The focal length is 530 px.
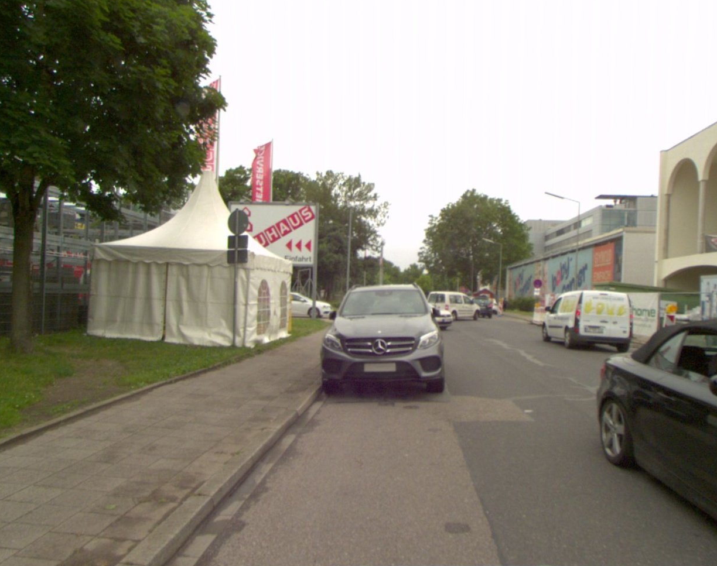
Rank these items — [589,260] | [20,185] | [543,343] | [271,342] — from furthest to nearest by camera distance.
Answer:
[589,260] > [543,343] > [271,342] > [20,185]

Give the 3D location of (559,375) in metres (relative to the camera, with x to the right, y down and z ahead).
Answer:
(4.21, 1.96, 11.04)

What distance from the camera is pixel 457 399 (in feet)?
27.9

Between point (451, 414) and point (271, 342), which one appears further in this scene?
point (271, 342)

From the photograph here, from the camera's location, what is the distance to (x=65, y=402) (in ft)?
23.5

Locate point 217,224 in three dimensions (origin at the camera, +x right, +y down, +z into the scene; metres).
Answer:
(-3.78, -1.54, 14.33)

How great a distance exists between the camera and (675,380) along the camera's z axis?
4.72 m

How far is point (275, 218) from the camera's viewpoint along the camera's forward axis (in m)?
24.9

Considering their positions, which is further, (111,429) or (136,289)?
(136,289)

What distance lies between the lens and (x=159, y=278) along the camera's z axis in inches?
514

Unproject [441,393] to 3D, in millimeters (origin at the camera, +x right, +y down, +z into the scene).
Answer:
(1263, 1690, 8063)

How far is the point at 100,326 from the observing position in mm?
13196

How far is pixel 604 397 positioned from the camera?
4793 millimetres

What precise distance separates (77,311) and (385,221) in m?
65.4

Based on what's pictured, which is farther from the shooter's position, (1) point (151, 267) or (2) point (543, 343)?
(2) point (543, 343)

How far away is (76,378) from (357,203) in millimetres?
69046

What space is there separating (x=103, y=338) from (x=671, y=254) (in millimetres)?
34981

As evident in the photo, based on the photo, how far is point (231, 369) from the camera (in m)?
10.6

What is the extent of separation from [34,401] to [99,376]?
7.58 feet

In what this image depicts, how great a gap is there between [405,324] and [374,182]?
6683 cm

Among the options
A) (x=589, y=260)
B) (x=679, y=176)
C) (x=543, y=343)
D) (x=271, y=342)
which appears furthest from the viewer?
(x=589, y=260)

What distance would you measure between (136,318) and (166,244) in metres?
1.95

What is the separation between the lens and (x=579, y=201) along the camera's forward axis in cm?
3636
